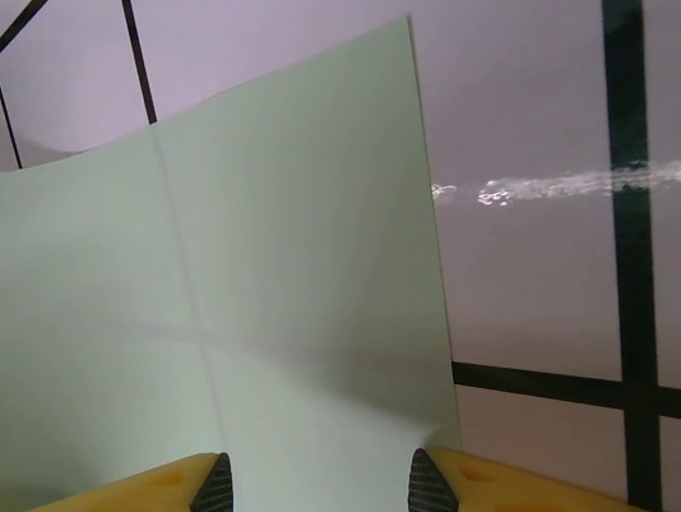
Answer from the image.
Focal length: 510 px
Side offset from my fingertips to the white tile at 569,442? From here, 0.035 meters to the right.
Is the closest approach of the TCP's axis to the pale mint-green creased paper plane at 212,282 within 0.047 meters? (yes/no) Yes.
After going 0.024 meters forward, am I still short of the pale mint-green creased paper plane at 212,282? (yes/no) Yes.
